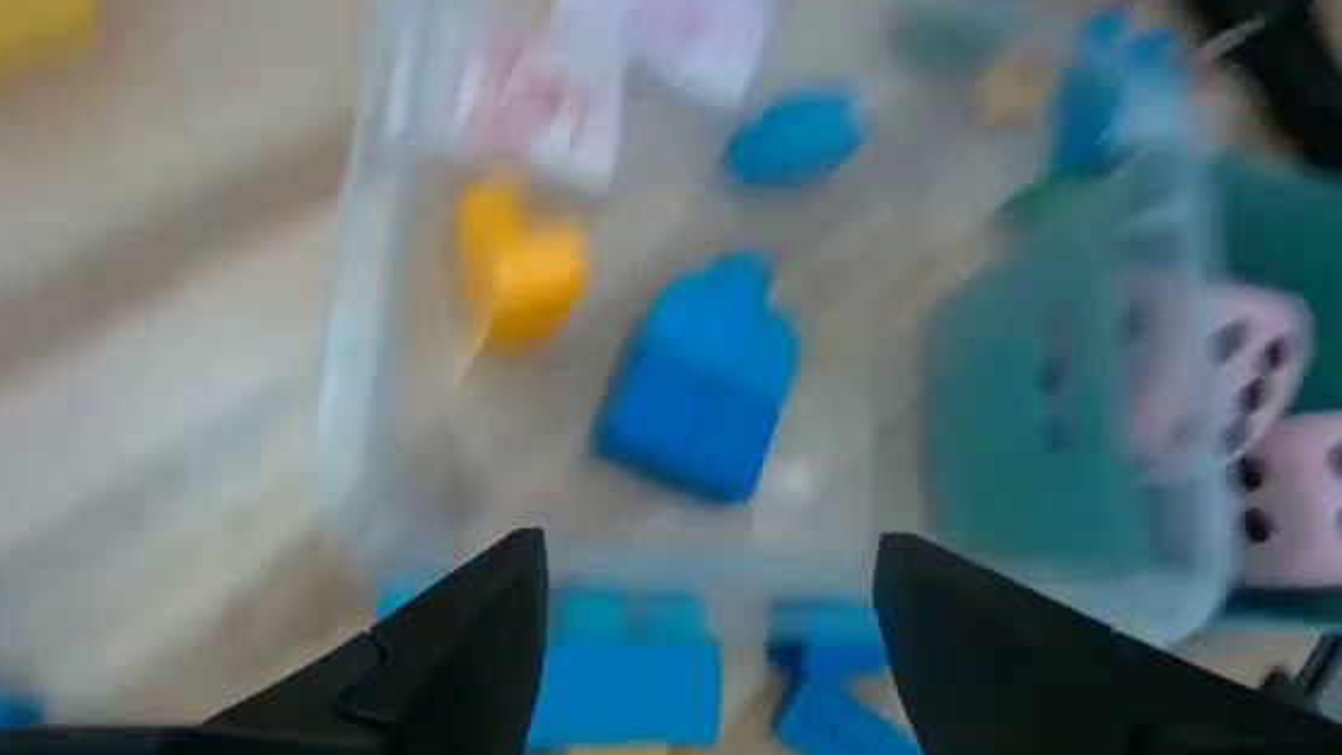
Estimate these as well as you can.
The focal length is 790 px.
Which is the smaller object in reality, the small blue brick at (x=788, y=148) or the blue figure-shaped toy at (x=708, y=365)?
The small blue brick

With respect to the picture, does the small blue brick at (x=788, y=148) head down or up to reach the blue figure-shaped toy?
Down

